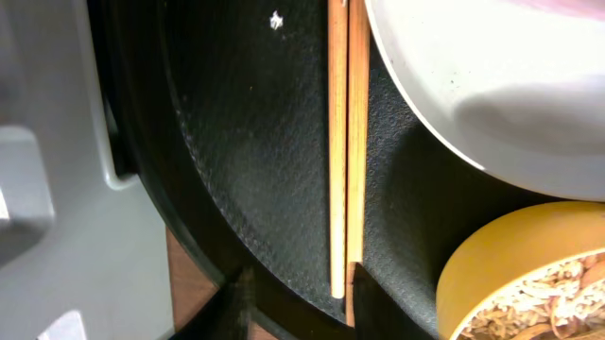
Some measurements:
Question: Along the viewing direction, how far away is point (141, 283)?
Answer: 15.3 cm

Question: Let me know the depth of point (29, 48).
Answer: 8.2 cm

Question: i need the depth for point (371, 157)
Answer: 13.6 cm

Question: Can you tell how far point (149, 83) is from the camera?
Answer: 12.6 cm

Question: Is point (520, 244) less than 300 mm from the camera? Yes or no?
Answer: Yes

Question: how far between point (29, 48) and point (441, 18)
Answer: 12.8 cm

